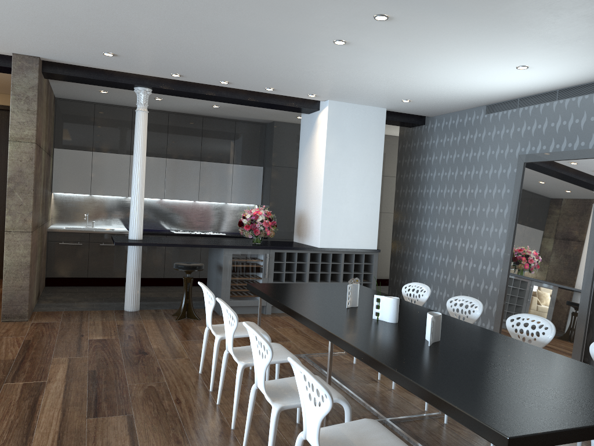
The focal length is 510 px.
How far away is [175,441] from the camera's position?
3.23 meters

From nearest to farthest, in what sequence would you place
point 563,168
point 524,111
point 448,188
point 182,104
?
point 563,168 → point 524,111 → point 448,188 → point 182,104

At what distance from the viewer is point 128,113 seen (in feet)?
28.6

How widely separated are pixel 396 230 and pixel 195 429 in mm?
5931

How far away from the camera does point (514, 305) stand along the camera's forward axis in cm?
601

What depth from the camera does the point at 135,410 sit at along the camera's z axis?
364cm

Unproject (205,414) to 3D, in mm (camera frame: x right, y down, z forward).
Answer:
(-648, 1359, 3646)

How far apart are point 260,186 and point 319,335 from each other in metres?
4.22

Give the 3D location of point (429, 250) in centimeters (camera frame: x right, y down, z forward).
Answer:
(202, 41, 784)

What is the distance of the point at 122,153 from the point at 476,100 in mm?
5671

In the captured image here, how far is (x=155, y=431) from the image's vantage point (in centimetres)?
335

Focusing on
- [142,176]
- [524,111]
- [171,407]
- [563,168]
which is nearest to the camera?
[171,407]

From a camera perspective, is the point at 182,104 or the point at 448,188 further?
the point at 182,104

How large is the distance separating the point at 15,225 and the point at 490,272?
575cm

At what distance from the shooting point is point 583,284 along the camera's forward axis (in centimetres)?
521

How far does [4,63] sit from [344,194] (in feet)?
14.8

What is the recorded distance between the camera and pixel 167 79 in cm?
660

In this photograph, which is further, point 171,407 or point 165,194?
point 165,194

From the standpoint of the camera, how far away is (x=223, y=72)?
5982mm

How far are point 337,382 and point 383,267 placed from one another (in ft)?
19.7

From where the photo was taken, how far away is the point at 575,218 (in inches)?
213

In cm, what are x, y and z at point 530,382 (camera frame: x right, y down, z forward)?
(114, 78, 252)

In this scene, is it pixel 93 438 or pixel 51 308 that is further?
pixel 51 308
